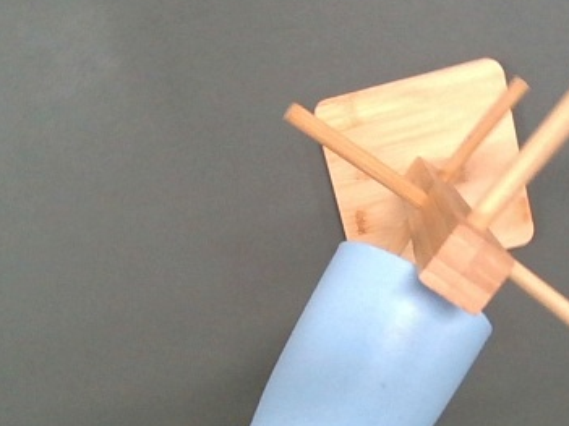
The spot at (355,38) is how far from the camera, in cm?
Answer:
53.3 cm.
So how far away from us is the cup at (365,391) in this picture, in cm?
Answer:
23.2 cm.
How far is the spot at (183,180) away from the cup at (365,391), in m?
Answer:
0.375 m.
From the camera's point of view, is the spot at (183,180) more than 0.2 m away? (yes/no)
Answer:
Yes.
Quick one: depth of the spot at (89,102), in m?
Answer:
0.577 m.
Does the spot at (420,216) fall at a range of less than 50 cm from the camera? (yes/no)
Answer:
Yes.
